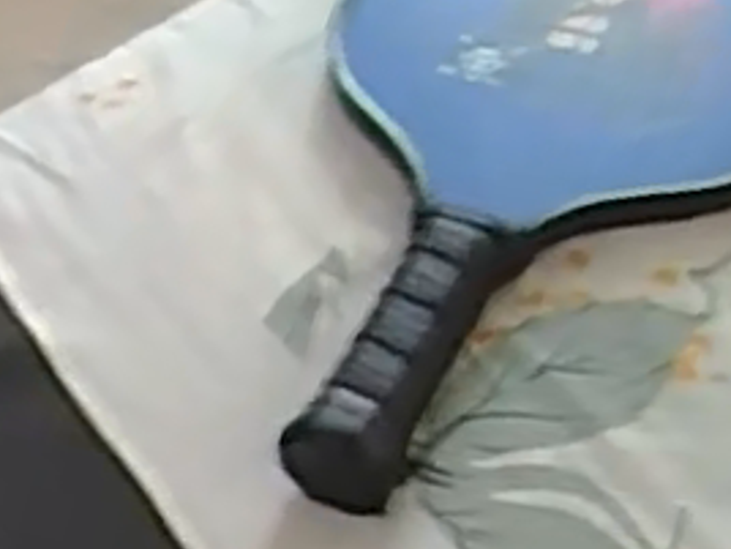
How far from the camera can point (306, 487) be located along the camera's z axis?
565 millimetres

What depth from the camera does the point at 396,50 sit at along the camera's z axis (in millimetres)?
709

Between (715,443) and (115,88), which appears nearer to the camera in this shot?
(715,443)

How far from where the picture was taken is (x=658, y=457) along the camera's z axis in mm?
572

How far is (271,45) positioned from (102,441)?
220 millimetres

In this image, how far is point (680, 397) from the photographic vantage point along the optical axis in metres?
0.59

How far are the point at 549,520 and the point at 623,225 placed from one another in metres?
0.13

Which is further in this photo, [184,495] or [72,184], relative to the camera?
[72,184]

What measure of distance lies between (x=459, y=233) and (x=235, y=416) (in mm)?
101

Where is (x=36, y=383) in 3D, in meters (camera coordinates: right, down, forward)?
(-0.114, 0.038, 0.609)

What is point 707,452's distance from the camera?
0.57 m

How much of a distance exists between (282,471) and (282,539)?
0.03 meters

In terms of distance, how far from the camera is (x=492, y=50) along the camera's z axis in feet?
2.28

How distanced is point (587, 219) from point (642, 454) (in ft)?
0.32

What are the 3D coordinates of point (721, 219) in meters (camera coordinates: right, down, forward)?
(0.131, -0.020, 0.646)

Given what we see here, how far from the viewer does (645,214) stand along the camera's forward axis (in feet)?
2.10

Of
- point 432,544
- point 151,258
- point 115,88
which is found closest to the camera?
point 432,544

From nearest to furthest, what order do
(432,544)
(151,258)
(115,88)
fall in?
1. (432,544)
2. (151,258)
3. (115,88)

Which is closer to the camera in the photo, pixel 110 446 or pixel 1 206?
pixel 110 446

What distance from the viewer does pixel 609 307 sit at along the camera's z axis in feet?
2.02

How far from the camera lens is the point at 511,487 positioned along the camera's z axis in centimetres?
56.7

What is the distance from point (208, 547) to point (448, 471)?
0.269ft

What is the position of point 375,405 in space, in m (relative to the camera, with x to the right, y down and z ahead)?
(0.003, 0.042, 0.557)
